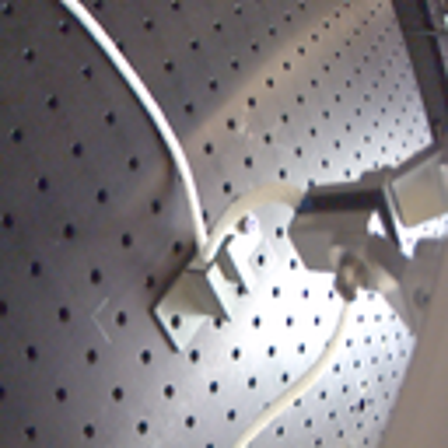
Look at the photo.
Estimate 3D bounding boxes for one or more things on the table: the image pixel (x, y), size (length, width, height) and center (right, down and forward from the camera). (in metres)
- metal bracket: [204, 292], [0.100, 0.041, 0.029], [0.005, 0.025, 0.237] m

